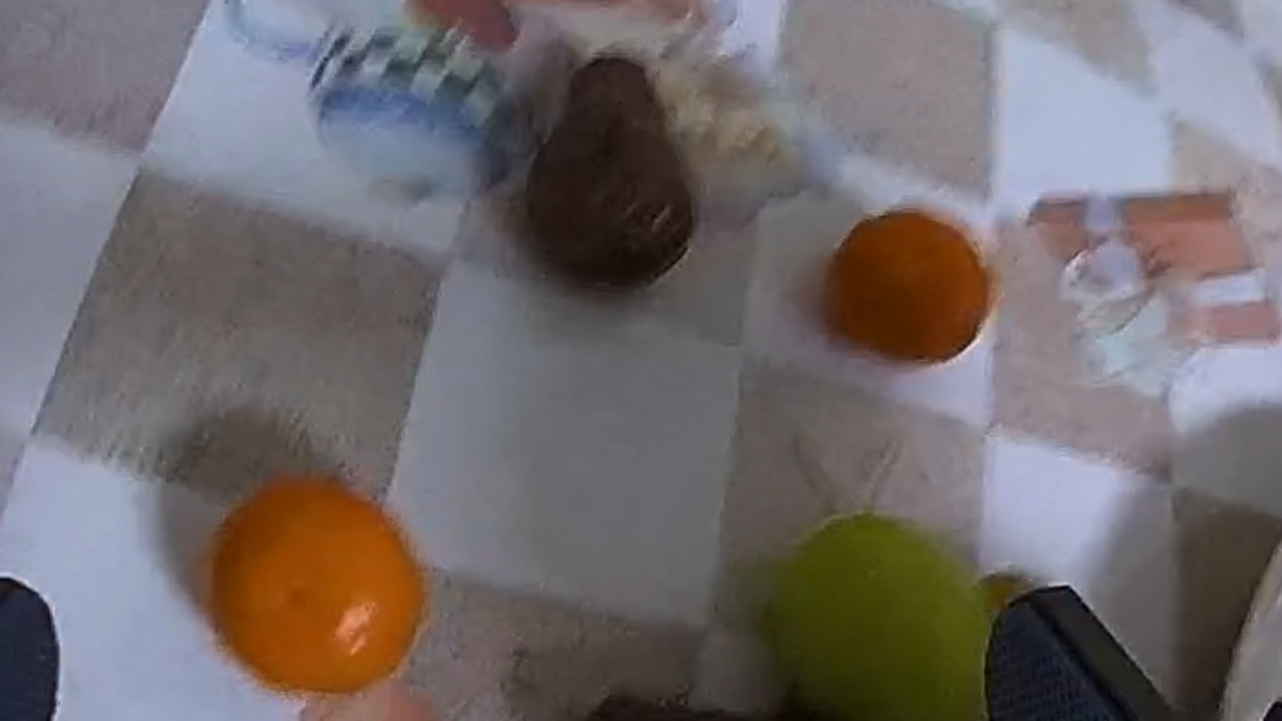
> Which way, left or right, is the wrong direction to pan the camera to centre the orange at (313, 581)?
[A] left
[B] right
[B]
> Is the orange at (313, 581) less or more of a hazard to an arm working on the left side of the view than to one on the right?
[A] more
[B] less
[A]
